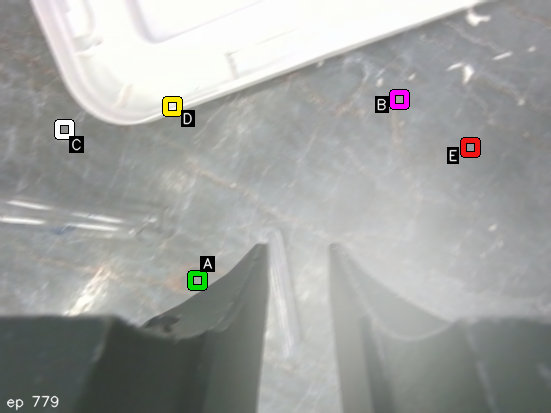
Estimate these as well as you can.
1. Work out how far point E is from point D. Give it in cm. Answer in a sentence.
Taking depth into account, point E and point D are 15.3 cm apart.
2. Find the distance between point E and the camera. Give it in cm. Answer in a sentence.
The camera is separated from point E by 18.2 cm.
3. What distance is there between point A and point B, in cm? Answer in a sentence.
The real-world distance between point A and point B is approximately 15.4 cm.
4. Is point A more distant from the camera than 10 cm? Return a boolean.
true
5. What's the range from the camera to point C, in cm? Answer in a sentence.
Seen from the camera, point C lies at a depth of 22.1 cm.
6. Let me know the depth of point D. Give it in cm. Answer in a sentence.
In camera coordinates, point D has a depth of 19.3 cm.
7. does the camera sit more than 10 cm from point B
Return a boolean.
true
